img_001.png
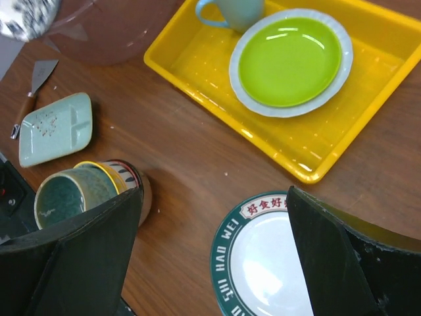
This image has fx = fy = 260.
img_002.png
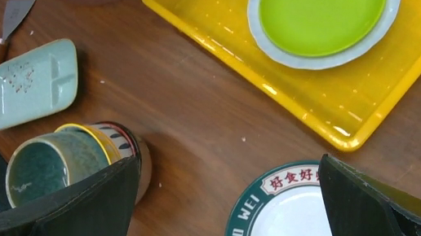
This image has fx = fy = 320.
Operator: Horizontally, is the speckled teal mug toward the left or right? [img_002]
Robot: left
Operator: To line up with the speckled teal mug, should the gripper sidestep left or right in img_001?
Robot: left
